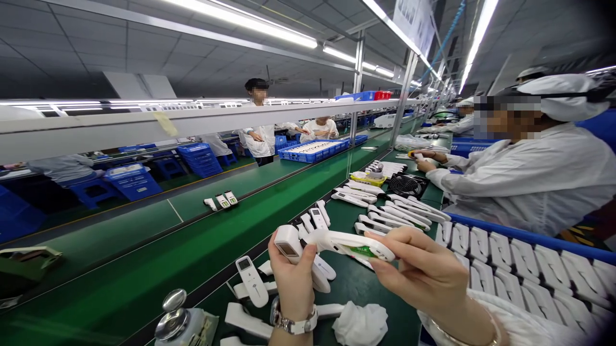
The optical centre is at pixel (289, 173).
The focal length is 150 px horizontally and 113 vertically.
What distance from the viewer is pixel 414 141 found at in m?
1.190

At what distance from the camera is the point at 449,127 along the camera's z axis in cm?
179.4

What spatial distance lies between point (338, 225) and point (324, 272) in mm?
196

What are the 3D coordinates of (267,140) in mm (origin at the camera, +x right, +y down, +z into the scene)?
(-263, -539, 1839)

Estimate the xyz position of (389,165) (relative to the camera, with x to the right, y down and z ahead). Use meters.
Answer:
(0.645, -0.076, 0.961)

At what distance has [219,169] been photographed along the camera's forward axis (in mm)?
3066

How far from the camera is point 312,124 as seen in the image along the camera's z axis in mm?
1656

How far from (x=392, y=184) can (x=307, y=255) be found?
2.059ft

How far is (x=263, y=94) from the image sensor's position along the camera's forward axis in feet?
5.094

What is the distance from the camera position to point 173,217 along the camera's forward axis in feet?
2.274

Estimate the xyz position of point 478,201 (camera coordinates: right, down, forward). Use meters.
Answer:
(0.834, 0.159, 0.657)

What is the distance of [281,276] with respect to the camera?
0.706 ft

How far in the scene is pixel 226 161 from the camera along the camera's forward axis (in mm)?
3395

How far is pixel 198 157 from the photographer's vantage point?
9.355 ft

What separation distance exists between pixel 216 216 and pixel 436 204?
92.8 centimetres
